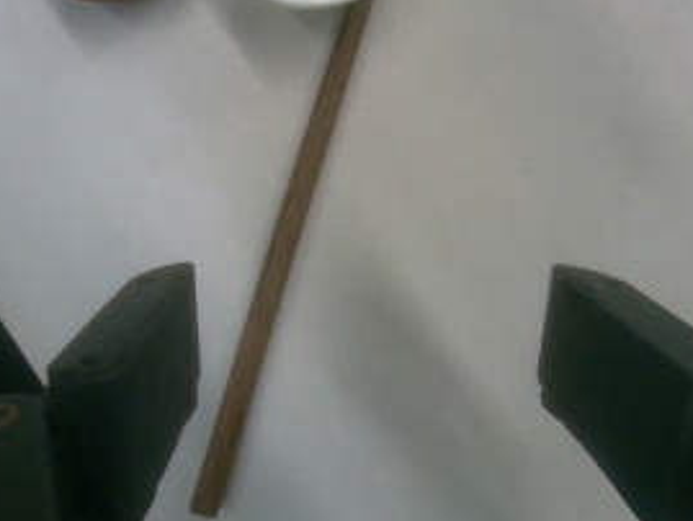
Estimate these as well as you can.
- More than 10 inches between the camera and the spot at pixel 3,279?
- nope
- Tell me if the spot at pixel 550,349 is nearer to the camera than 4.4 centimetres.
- nope
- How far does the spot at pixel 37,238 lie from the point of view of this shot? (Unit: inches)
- 5.6 inches
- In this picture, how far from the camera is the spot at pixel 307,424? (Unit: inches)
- 5.7 inches
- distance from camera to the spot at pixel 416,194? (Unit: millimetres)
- 150 millimetres
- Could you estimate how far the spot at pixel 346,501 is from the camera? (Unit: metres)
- 0.145 metres
